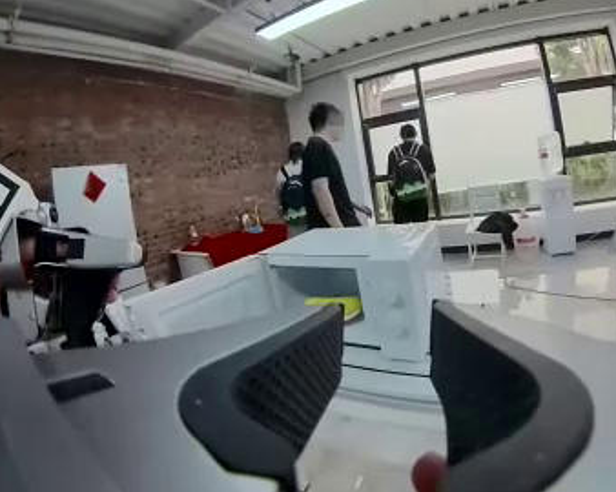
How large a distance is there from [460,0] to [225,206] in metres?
3.636

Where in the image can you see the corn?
[328, 301]

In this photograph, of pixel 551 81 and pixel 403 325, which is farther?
pixel 551 81

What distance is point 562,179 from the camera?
192.1 centimetres

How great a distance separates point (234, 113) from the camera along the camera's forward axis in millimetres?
3421

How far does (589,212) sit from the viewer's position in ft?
6.667

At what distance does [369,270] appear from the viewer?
0.588 m

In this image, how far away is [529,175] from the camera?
2.605m

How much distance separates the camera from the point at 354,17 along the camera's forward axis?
2337 mm

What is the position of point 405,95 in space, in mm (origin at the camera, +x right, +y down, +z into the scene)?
(1290, -2078, 3259)

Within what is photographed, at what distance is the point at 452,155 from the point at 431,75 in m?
1.185

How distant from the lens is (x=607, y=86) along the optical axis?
63.10 inches

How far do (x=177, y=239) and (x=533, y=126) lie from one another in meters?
4.362

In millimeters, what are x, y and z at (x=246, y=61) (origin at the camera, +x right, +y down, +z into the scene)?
(-979, -2437, 3312)

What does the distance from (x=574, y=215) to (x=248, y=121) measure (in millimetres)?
4330

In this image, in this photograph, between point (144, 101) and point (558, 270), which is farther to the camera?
point (144, 101)

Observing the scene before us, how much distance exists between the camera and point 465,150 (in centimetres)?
299.9

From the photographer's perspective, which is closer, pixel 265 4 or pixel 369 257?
pixel 369 257
